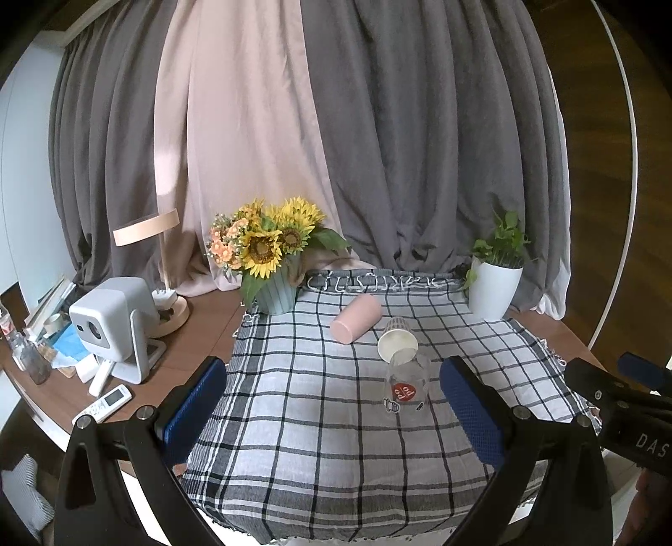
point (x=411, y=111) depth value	52.4 cm
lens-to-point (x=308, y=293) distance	73.0 cm
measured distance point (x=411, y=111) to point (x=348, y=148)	19.6 cm
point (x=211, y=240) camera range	48.1 cm
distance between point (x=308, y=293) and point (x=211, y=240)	32.7 cm
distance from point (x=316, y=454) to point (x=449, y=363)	29.9 cm
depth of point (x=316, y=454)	30.7 cm
